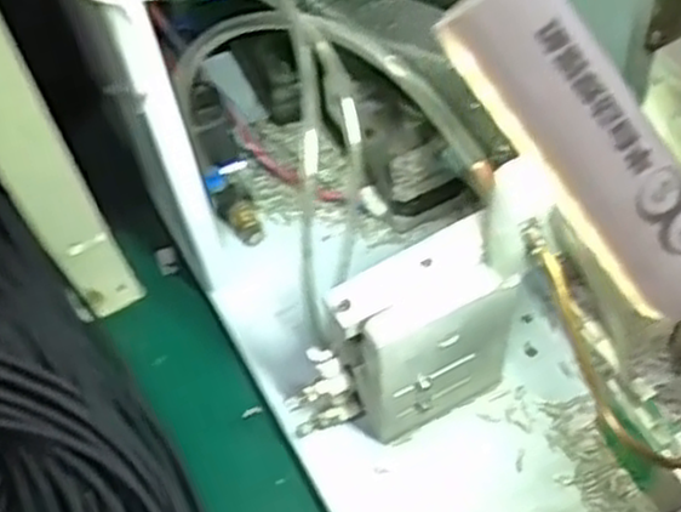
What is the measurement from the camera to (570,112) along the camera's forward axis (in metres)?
0.173

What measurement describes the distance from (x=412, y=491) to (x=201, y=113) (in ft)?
0.633

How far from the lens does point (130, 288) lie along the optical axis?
458mm

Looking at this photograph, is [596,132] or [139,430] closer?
[596,132]

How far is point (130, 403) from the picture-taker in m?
0.402

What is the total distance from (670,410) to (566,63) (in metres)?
0.255

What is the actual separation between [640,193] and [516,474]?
0.732 ft

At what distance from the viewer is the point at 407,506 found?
372 millimetres

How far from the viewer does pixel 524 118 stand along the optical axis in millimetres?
179

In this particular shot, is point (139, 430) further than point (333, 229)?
No

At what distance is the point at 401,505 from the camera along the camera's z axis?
0.372 m

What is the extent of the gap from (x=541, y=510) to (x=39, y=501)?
0.678 ft

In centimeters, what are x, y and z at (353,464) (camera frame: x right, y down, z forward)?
(0.6, 8.9, 38.3)

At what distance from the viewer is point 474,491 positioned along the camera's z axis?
1.218 feet

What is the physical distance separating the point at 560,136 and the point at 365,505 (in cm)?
23.6

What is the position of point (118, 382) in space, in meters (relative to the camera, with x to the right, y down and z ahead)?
(-0.097, 0.056, 0.404)

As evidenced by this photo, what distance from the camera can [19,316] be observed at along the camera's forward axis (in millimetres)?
404

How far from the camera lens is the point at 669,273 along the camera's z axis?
0.182 m

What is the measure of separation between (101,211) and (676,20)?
0.944ft

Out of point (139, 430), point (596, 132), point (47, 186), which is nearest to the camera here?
point (596, 132)

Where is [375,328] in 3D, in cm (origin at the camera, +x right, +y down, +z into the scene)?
(1.3, 2.6, 32.2)

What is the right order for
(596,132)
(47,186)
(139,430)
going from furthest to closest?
(47,186) → (139,430) → (596,132)

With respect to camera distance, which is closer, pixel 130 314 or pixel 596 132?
pixel 596 132
